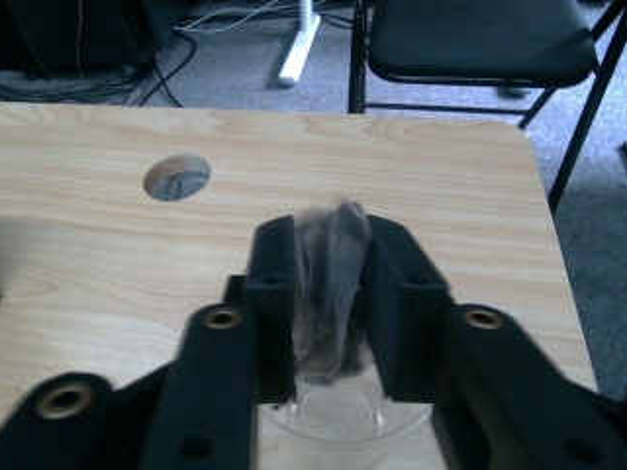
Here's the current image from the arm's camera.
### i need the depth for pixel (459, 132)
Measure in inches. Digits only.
12.8

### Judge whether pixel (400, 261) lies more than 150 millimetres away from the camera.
no

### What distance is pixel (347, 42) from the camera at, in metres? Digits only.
1.652

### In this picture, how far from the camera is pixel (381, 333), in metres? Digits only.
0.086

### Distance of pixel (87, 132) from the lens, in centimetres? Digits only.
34.8

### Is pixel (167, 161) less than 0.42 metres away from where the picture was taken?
yes

